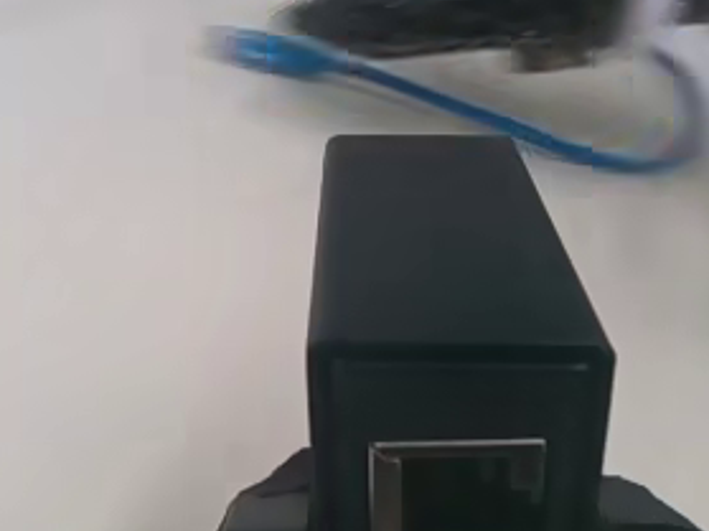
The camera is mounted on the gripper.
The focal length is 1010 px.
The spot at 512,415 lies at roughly 6.8 cm from the camera.
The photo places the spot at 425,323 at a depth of 7.0 cm.
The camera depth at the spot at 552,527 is 6.9 cm.
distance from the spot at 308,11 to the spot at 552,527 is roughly 29.0 cm
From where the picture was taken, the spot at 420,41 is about 33.4 cm away.
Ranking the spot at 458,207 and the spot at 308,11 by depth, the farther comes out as the spot at 308,11.
